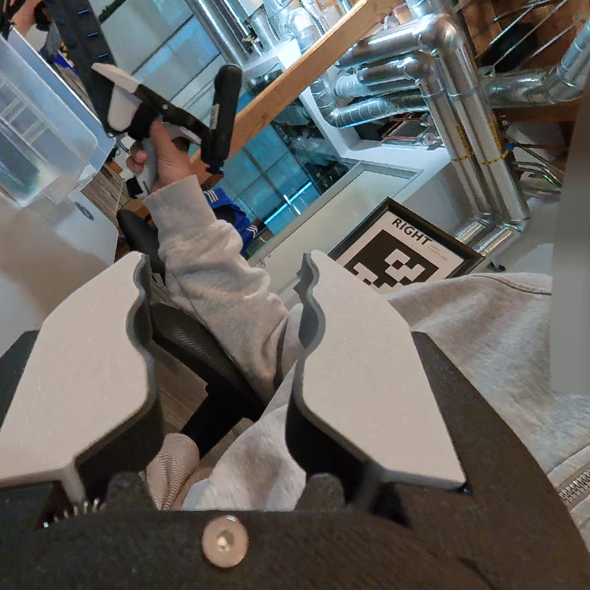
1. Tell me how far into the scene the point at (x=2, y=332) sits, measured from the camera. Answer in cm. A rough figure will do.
20 cm
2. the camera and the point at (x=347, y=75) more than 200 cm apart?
yes
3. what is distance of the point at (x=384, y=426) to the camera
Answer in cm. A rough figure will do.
7 cm
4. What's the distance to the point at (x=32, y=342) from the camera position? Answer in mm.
79 mm
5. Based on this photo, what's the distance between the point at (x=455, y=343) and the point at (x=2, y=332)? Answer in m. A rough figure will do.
0.31 m
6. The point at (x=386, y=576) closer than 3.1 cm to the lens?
no
